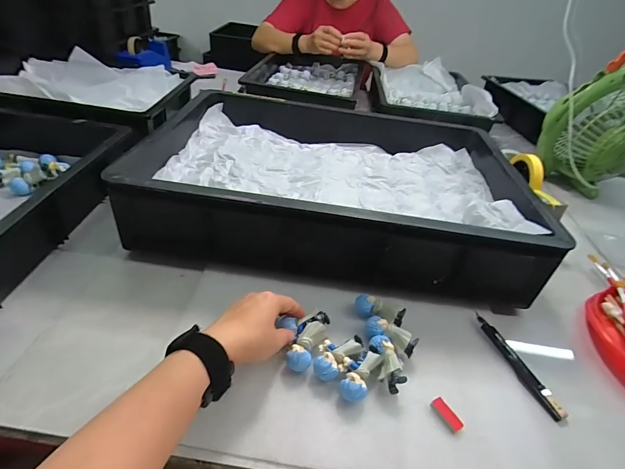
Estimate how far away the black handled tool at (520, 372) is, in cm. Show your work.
Opposite edges: (476, 316), (565, 419)
Real span parallel to the image plane ≈ 16.3 cm
Span in the image = √((565 - 476)² + (419 - 316)²) = 136 px
Focal length ≈ 350 px
Depth = focal length × real span / span in the image = 350 × 16.3 / 136 = 41.9 cm
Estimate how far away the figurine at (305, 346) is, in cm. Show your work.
Opposite edges: (319, 321), (291, 370)
Real span parallel to the image plane ≈ 6.4 cm
Span in the image = √((319 - 291)² + (370 - 321)²) = 56 px
Depth = focal length × real span / span in the image = 350 × 6.4 / 56 = 40.0 cm
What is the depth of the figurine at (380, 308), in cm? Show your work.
Opposite edges: (354, 302), (403, 317)
Real span parallel to the image plane ≈ 6.5 cm
Span in the image = √((403 - 354)² + (317 - 302)²) = 51 px
Depth = focal length × real span / span in the image = 350 × 6.5 / 51 = 44.6 cm
